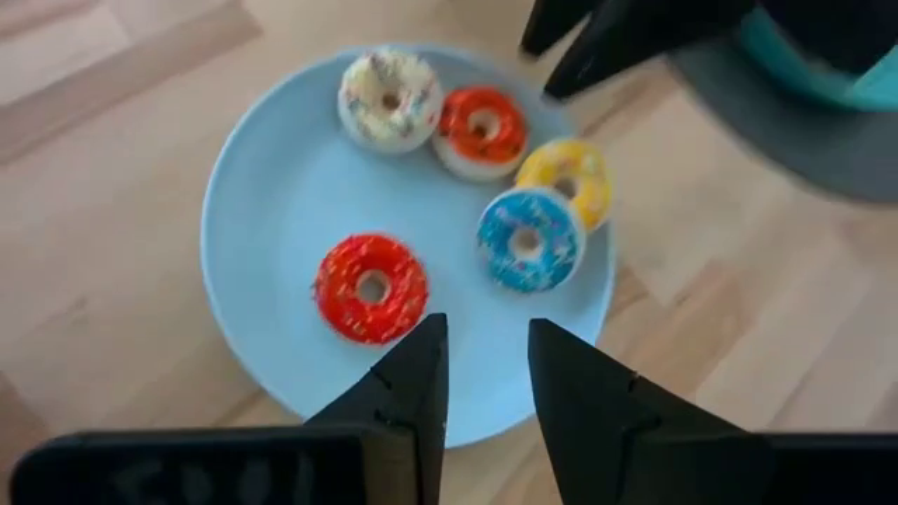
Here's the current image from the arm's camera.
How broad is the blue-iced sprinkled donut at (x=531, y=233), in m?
Just about 0.046 metres.
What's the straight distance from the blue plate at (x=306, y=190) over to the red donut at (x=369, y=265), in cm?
About 5.2 centimetres.
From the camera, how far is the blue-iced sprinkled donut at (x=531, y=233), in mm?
Depth: 210 millimetres.
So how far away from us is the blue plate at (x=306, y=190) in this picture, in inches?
Depth: 8.4 inches.
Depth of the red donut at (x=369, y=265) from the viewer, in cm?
Estimated at 19.5 centimetres.
